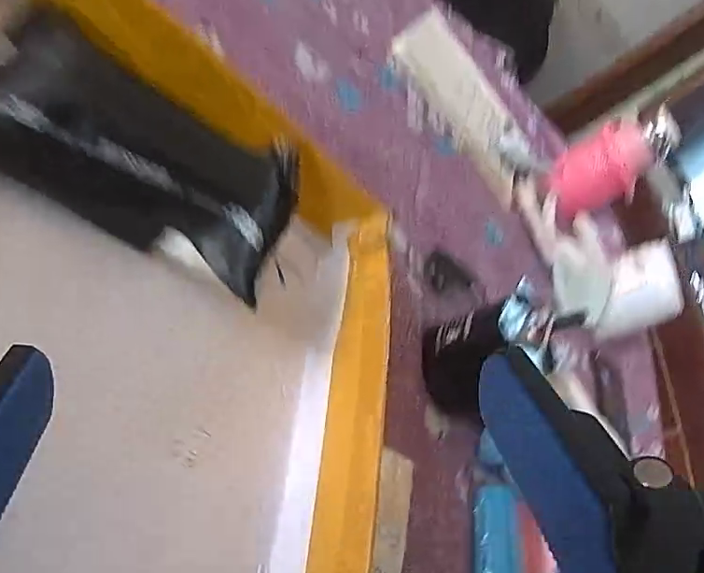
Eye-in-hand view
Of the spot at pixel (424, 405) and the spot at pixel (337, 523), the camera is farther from the spot at pixel (424, 405).
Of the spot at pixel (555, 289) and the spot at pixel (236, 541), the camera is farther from the spot at pixel (555, 289).
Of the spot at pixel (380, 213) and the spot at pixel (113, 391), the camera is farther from the spot at pixel (380, 213).
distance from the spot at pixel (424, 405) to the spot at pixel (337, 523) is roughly 12.8 cm
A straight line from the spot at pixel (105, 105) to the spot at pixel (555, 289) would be 45.7 cm long.
